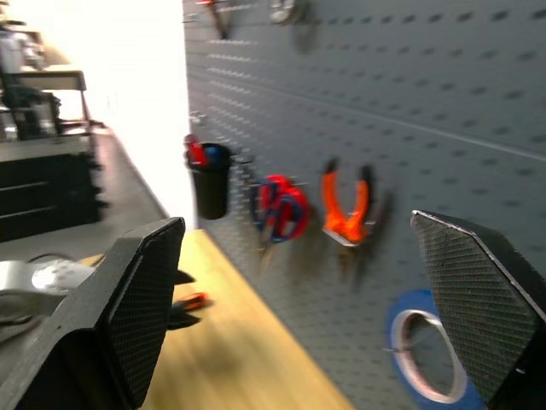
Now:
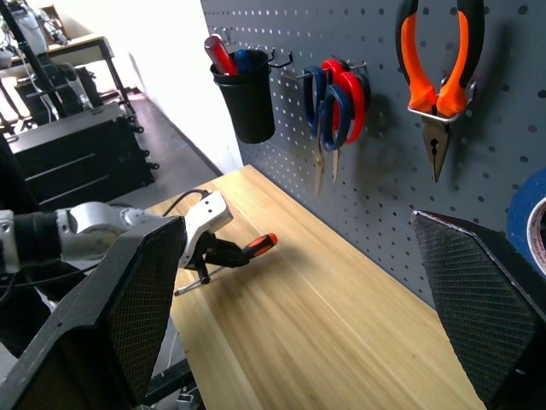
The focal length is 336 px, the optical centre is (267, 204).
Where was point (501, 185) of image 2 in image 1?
[384, 296]
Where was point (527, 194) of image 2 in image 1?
[399, 306]
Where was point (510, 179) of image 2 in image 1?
[390, 293]
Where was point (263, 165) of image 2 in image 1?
[214, 232]
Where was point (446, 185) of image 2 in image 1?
[351, 287]
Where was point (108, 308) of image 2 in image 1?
on the gripper
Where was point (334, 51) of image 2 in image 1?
[285, 166]
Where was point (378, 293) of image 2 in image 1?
[294, 368]
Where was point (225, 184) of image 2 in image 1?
hidden
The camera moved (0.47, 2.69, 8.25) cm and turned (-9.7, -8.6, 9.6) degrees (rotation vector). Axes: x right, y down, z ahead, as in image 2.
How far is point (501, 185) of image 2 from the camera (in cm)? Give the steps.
Match in image 1: (384, 296)
Lens distortion: small
Without the rotation = (384, 296) rotated by (9.7, 8.6, -9.6) degrees = (450, 216)
Shift in x = 450 - 501 = -51 px
Pixels from centre = 450 - 267 = 183 px
Depth = (focal length × move right - pixels from centre × move ahead) / shift = (336 × 0.47 - 183 × 8.25) / (-51) = (157.92 - 1509.75) / (-51) = -1351.83 / (-51) = 26.5 cm
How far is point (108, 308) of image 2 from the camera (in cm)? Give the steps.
Match in image 1: it moves with the camera, so can't triangulate
Depth ≈ 6.1 cm
